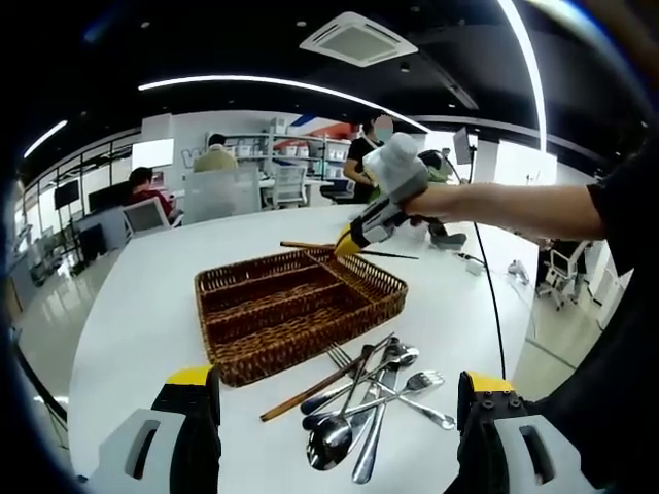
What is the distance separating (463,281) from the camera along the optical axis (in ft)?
1.78

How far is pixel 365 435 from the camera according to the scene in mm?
185

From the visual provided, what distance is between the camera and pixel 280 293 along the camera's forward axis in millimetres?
417

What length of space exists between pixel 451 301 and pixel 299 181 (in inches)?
107.65

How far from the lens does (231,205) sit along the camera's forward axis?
108.1 cm

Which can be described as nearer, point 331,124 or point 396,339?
point 396,339

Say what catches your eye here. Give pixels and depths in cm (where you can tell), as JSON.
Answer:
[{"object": "brown wicker basket", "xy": [299, 304], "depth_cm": 35.3}, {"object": "utensil", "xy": [309, 245]}, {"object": "thin black cable", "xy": [493, 298]}]

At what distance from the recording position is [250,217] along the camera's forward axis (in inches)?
36.85

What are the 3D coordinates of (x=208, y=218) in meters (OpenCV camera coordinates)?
(-0.731, -0.253, 1.021)

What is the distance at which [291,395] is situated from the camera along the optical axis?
225 millimetres

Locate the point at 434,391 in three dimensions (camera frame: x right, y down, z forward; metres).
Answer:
(0.127, 0.174, 0.241)

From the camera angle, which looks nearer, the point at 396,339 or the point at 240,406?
the point at 240,406

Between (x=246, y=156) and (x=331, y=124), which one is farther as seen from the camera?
(x=331, y=124)

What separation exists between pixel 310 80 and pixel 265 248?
13.154 ft

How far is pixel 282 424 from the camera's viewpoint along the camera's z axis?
0.19 m

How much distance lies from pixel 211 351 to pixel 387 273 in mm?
347

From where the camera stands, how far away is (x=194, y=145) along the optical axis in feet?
9.81

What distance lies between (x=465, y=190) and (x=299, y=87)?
4.77 meters
